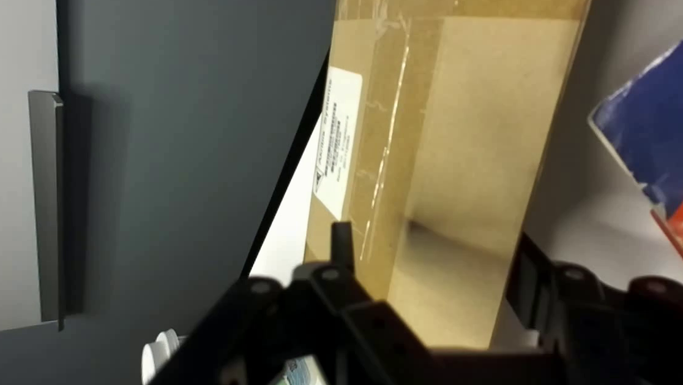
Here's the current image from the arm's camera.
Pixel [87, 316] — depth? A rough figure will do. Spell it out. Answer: two hundred four centimetres
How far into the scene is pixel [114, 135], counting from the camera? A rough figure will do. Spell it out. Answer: one hundred forty-six centimetres
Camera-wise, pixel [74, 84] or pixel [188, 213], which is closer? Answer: pixel [74, 84]
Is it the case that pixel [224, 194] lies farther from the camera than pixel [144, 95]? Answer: yes
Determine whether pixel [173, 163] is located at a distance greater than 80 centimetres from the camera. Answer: yes
